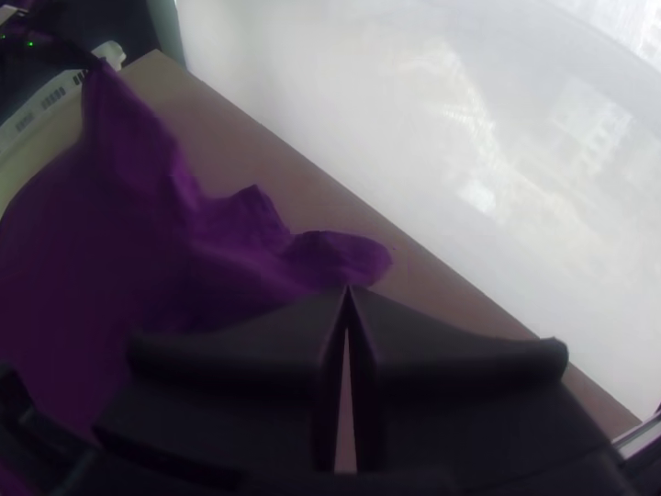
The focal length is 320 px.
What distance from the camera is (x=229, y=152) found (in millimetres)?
358

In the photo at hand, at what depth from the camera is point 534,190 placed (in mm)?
359

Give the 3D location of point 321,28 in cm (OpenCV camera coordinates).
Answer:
(-2.1, -38.5, 46.2)

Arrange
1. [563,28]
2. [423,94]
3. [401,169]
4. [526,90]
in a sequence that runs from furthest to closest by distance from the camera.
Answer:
[401,169]
[423,94]
[526,90]
[563,28]

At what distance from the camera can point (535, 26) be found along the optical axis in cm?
23.5

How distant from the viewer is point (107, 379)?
0.21 meters

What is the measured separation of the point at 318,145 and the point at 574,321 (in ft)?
2.06

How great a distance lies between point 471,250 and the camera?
514 millimetres

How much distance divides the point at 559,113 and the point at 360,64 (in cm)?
32.5

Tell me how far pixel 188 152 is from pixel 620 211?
56.3cm

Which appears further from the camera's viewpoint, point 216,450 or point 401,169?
point 401,169

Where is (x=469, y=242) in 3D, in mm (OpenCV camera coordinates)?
(240, -5, 510)

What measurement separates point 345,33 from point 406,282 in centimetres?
41.7

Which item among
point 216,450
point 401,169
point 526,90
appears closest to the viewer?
point 216,450

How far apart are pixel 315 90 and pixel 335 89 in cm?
6.1

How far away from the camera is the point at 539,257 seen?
1.333 ft

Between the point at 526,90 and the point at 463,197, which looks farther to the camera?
the point at 463,197

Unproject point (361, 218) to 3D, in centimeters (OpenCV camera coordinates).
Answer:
(3.0, -2.9, 30.7)

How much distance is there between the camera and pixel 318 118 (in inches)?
24.71

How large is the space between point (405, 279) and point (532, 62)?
29.9cm

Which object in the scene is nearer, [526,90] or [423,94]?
[526,90]

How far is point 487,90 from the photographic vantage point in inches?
13.08

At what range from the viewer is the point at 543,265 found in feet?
1.33
